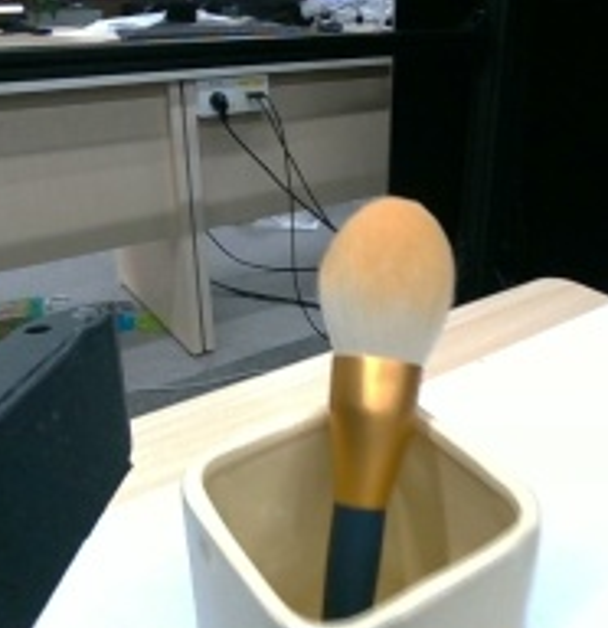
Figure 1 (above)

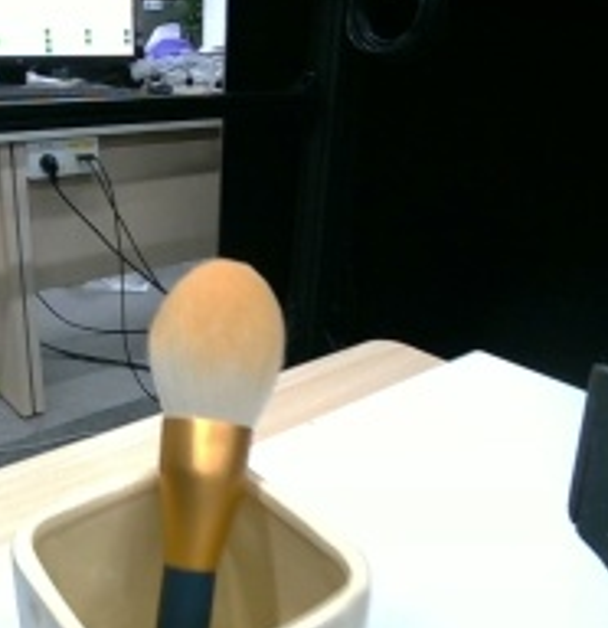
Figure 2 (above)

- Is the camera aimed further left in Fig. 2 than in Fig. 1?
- no
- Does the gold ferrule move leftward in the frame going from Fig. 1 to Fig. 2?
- yes
